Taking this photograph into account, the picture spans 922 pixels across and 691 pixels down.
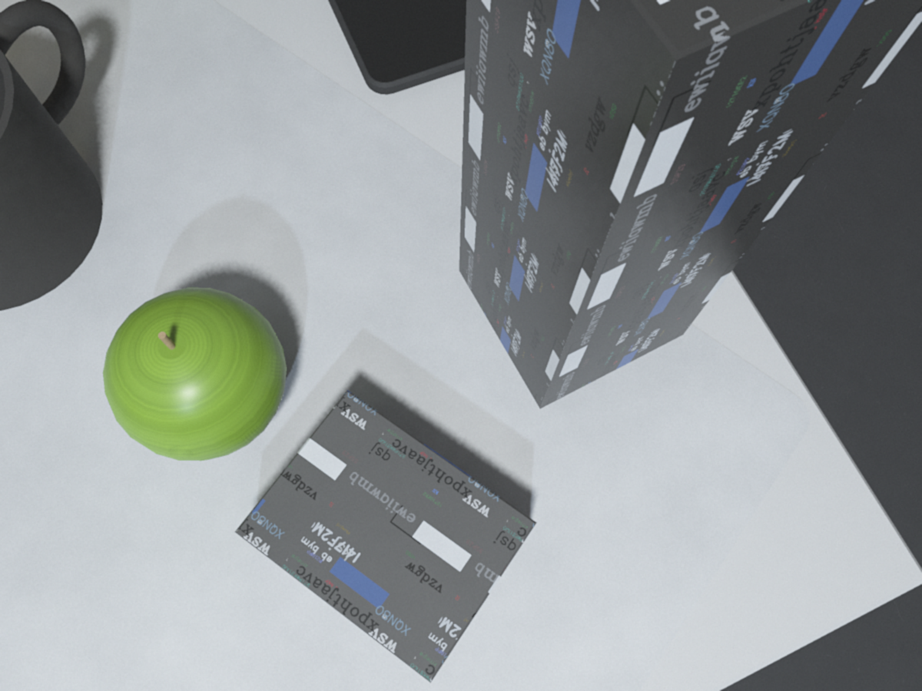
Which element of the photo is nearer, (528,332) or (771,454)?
(528,332)

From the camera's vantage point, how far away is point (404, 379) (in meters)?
0.330

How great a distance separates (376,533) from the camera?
28.0 cm

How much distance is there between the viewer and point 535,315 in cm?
27.1

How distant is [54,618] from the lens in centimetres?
29.6

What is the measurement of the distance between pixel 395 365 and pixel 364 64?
0.490 ft

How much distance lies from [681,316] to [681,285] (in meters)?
0.045

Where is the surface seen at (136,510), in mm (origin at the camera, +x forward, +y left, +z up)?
(310, 126, -64)

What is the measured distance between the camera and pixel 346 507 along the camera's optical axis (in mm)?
283

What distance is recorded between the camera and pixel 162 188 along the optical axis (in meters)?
0.361

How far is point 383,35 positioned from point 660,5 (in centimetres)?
27.4

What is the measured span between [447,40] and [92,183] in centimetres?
17.6

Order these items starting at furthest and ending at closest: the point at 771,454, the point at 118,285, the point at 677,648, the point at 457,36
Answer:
the point at 457,36, the point at 118,285, the point at 771,454, the point at 677,648

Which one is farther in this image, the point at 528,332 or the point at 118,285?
the point at 118,285

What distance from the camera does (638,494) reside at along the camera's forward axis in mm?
315

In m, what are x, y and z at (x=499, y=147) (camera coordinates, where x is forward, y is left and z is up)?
(0.229, -0.011, 0.057)

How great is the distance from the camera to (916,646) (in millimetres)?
965
